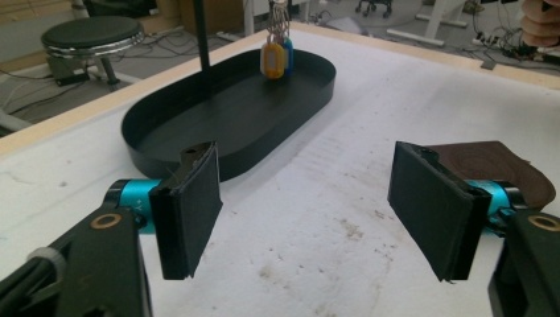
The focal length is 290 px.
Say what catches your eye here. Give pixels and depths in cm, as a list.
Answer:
- pouch (491, 164): 25.0 cm

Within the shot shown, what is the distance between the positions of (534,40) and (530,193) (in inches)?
9.32

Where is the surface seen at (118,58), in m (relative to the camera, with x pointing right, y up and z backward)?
(-1.171, 0.722, -2.059)

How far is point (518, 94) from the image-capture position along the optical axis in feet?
1.336

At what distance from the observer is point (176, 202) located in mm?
72

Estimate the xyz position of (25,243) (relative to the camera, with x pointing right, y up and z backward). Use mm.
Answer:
(-192, -64, -214)

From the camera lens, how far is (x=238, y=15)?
8.143ft

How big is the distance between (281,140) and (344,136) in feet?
0.233

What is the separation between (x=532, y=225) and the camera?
65mm

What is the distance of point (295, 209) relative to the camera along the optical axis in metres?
0.242

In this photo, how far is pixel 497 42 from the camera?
2430 millimetres

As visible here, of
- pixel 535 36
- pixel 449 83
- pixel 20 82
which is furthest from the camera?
pixel 20 82

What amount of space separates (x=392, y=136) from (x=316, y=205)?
0.457ft

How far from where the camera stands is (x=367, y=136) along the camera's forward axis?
32.2cm

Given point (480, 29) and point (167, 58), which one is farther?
point (480, 29)

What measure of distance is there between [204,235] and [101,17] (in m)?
1.310

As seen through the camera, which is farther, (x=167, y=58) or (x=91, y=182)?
(x=167, y=58)

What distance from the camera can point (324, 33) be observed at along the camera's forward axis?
2.067 ft
